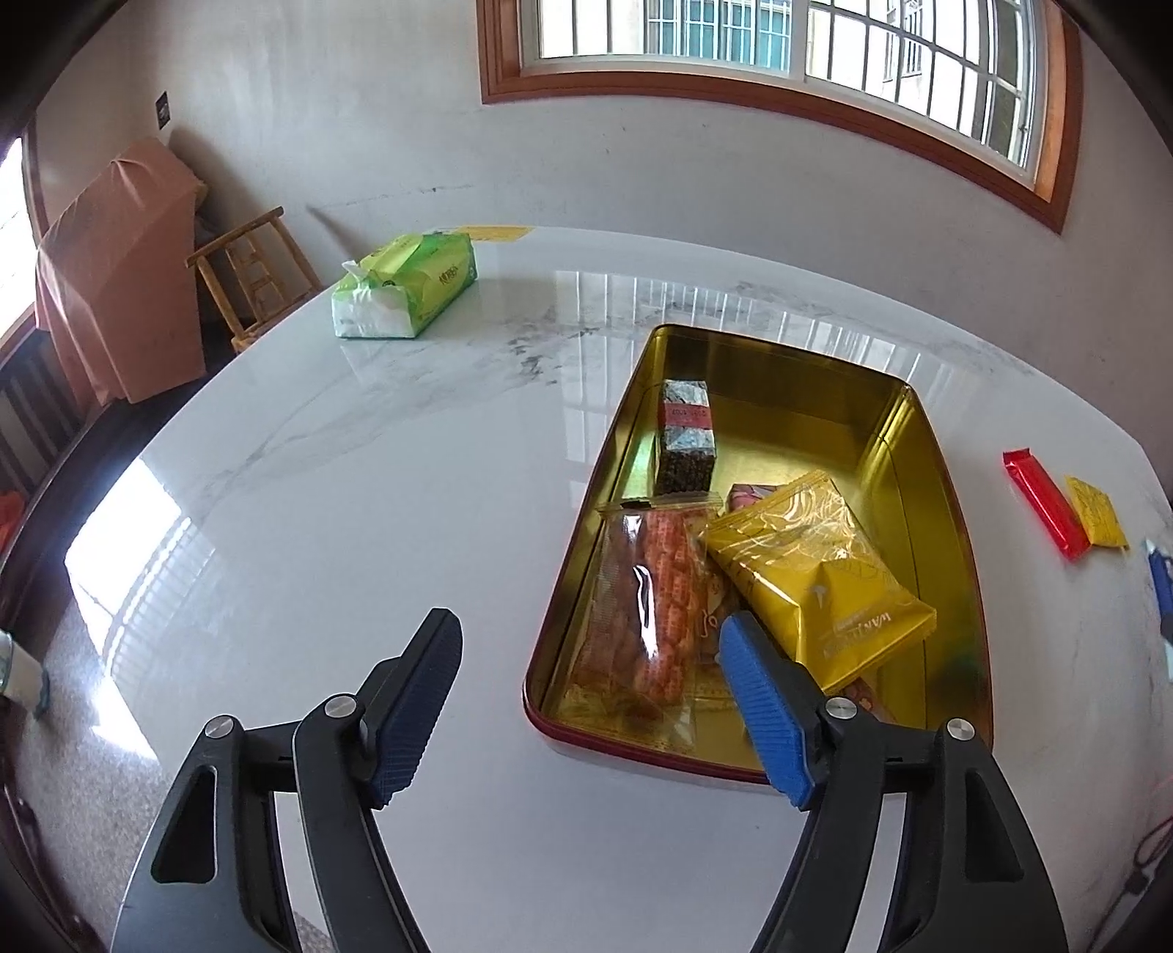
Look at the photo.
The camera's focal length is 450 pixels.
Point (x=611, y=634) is 4.4 centimeters above the table.
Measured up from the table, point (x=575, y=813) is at 0.0 centimeters.
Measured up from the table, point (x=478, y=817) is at 0.0 centimeters.
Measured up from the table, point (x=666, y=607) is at 4.6 centimeters.
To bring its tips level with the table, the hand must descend 6.2 centimeters.
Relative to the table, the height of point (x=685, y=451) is 3.9 centimeters.
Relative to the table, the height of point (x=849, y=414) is 1.5 centimeters.
